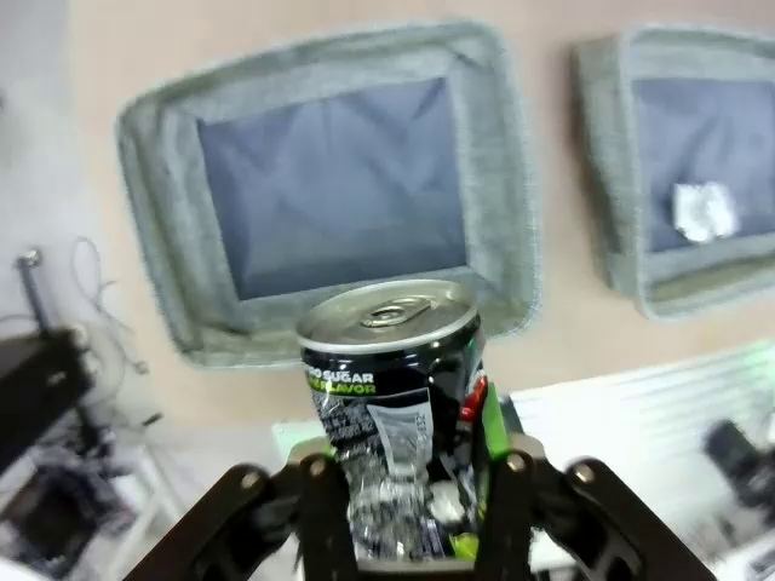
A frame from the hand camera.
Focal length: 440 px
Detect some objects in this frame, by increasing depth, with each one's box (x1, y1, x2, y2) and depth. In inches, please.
gray fabric basket: [575, 25, 775, 318], 11.9 in
gray fabric basket: [116, 21, 540, 367], 13.7 in

